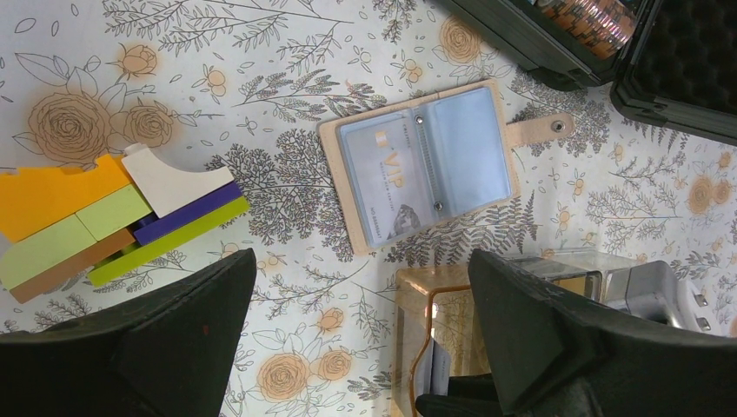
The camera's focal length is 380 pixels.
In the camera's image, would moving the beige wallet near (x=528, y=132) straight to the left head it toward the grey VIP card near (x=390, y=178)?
yes

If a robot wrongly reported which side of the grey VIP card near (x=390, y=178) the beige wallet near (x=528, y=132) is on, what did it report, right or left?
left

